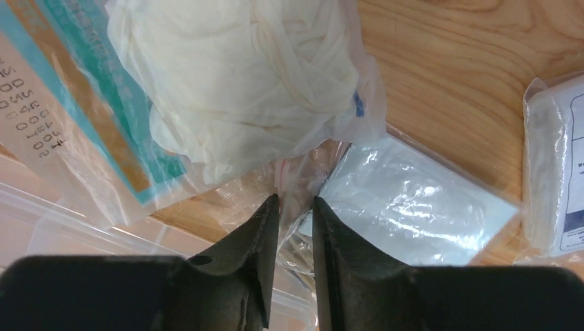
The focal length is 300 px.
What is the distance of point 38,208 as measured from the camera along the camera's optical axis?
14.7cm

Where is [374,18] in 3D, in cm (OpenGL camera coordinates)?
(2.9, 5.6, -11.2)

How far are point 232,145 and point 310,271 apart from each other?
0.10 meters

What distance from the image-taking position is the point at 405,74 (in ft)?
0.40

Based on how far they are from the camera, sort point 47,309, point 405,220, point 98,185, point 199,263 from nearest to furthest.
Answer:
point 47,309
point 199,263
point 98,185
point 405,220

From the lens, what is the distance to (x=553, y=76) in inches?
5.03

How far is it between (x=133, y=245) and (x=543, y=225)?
8.55 inches

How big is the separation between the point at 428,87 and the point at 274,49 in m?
0.07

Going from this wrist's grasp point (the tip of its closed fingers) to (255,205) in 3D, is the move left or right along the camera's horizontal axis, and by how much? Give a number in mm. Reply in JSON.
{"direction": "left", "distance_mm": 20}

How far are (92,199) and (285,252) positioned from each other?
3.75 inches

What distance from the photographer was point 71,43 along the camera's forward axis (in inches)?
3.68

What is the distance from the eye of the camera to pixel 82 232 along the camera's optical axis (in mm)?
157

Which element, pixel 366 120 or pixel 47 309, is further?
pixel 366 120

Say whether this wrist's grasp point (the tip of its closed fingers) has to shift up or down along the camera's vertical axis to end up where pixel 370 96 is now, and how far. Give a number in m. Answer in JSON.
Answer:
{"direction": "up", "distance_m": 0.043}

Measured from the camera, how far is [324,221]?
109mm

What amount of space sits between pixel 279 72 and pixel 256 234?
0.171 ft

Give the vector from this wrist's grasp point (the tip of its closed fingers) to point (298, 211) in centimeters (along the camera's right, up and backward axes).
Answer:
(0.2, -0.4, -0.1)

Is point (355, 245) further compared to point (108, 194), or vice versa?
point (108, 194)

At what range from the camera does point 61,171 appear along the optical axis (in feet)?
0.34

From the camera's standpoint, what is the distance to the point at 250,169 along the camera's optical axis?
117mm

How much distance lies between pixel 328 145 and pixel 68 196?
10.5 centimetres

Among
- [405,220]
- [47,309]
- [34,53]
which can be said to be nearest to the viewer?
[47,309]

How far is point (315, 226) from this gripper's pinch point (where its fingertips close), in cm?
2.3

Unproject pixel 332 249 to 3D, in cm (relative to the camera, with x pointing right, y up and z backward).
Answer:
(1.0, -2.3, -8.5)

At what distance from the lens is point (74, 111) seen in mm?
100

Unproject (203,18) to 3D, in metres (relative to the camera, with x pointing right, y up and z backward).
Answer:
(-0.028, 0.045, -0.090)

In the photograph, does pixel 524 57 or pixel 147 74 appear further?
pixel 524 57
